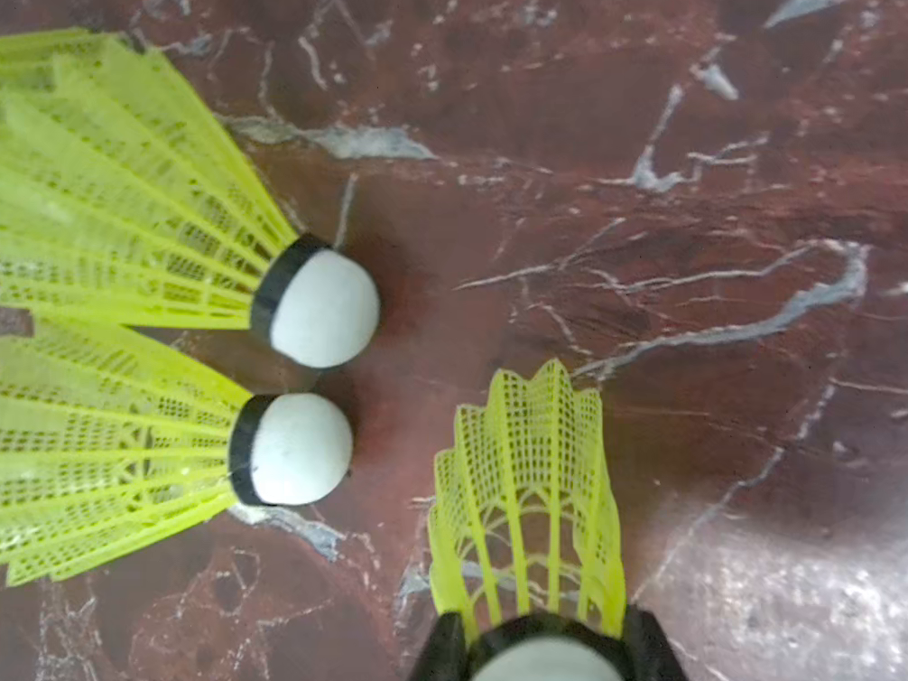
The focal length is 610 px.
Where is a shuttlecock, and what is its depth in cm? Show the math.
Position in the image: (125, 223)
Opposite edges: (151, 325), (197, 96)
Size in pixels = sqrt((197 - 151)**2 + (325 - 96)**2) = 234 px
Real size ~ 5.2 cm
Depth = focal length * real size / size in pixels = 610 * 5.2 / 234 = 13.6 cm
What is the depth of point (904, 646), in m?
0.121
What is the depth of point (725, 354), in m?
0.128
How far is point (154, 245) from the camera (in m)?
0.131
